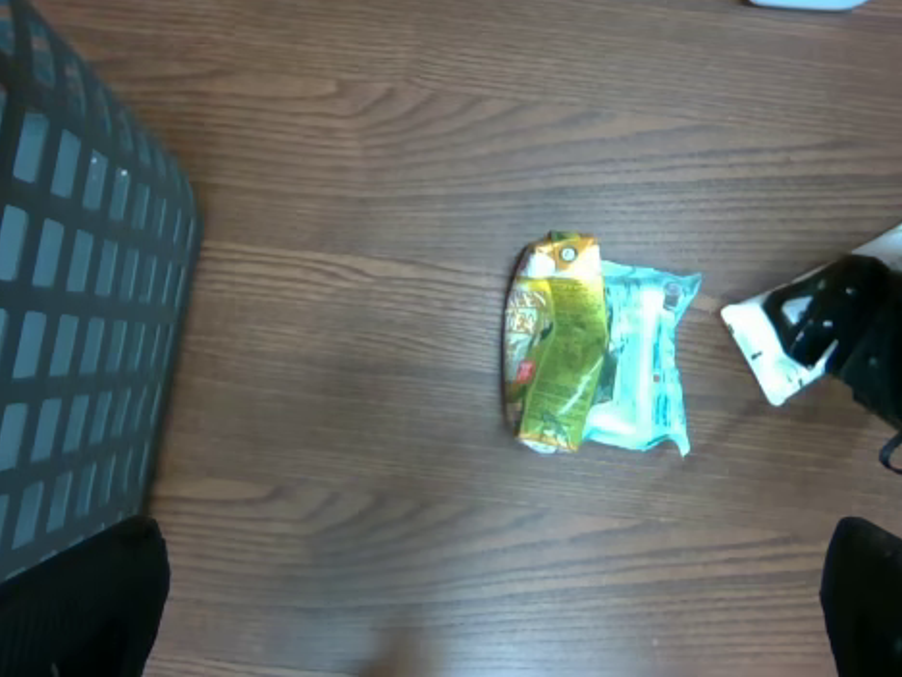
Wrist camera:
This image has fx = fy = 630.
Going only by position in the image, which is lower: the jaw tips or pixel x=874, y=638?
pixel x=874, y=638
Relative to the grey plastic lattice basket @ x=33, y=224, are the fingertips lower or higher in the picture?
lower
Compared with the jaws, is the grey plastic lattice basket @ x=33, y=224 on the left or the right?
left
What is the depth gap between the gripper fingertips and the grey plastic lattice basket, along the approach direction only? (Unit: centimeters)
approx. 15.3 cm
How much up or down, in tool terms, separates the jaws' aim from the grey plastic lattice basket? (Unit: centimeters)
up by 0.6 cm
